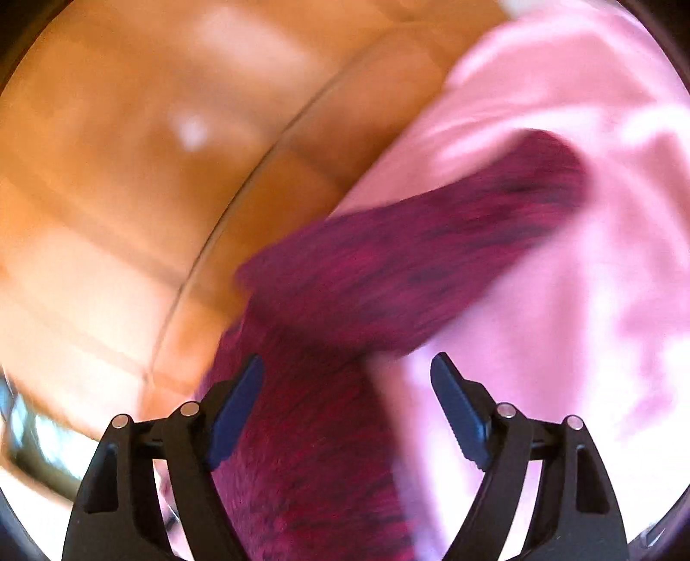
Q1. Give me the range from the camera to the spot at pixel (x=171, y=165).
1. 0.399 metres 2. 0.755 metres
A1. 1

Q2. I need to know which is nearer the camera, the spot at pixel (x=350, y=187) or the spot at pixel (x=497, y=423).
1. the spot at pixel (x=350, y=187) 2. the spot at pixel (x=497, y=423)
A2. 2

Q3. What is the depth value of the spot at pixel (x=344, y=103)?
1. 0.424 metres 2. 0.201 metres
A3. 1

Q4. Along the viewing direction, how far away is the spot at pixel (x=117, y=283)?
1. 0.311 metres 2. 0.479 metres
A4. 2

Q5. When you look at this photo, can you tell me which of the two, the spot at pixel (x=375, y=73) or the spot at pixel (x=471, y=372), is positioned farther away from the camera that took it?
1. the spot at pixel (x=375, y=73) 2. the spot at pixel (x=471, y=372)
A5. 1

Q6. what is distance between the spot at pixel (x=350, y=187) and the spot at pixel (x=344, y=103)
1. 0.380 metres 2. 0.177 metres
A6. 2

